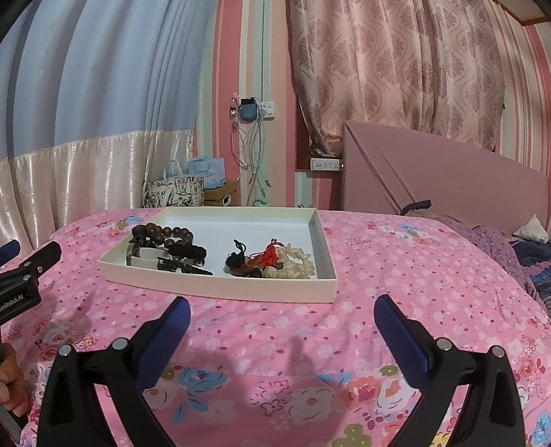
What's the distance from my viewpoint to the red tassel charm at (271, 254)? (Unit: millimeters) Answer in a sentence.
By my estimate, the red tassel charm at (271, 254) is 286 mm from the camera.

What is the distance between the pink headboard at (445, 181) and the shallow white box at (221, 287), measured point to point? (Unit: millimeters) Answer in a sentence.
The straight-line distance between the pink headboard at (445, 181) and the shallow white box at (221, 287) is 1232 mm.

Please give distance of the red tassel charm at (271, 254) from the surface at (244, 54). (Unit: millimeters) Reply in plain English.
Straight-line distance, the red tassel charm at (271, 254) to the surface at (244, 54): 1153 mm.

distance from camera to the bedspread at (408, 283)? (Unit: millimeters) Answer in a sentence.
The distance from the camera to the bedspread at (408, 283) is 256 mm.

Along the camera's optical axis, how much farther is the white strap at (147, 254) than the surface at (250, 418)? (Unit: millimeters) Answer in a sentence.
The white strap at (147, 254) sits deeper in the scene than the surface at (250, 418), by 177 mm.

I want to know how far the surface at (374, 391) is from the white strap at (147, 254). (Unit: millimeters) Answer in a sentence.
In the real scene, the surface at (374, 391) and the white strap at (147, 254) are separated by 325 mm, point to point.

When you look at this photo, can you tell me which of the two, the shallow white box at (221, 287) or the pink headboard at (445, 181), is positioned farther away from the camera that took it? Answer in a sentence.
Of the pair the shallow white box at (221, 287) and the pink headboard at (445, 181), the one farther out is the pink headboard.

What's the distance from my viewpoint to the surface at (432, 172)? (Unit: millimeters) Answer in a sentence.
By my estimate, the surface at (432, 172) is 951 mm from the camera.

